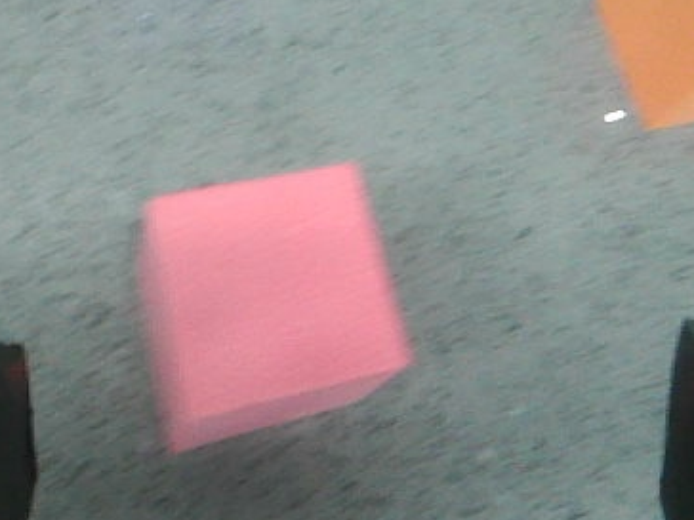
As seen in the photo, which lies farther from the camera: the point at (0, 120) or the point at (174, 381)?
The point at (0, 120).
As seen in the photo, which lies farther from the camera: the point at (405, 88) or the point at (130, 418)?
The point at (405, 88).
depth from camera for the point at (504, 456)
30.7 cm.
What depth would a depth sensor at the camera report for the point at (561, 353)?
32.3 cm.
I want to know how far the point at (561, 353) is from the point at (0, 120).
20.2 cm.
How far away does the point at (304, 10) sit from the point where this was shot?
34.1 cm.
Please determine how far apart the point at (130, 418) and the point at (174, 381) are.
4.5 cm.
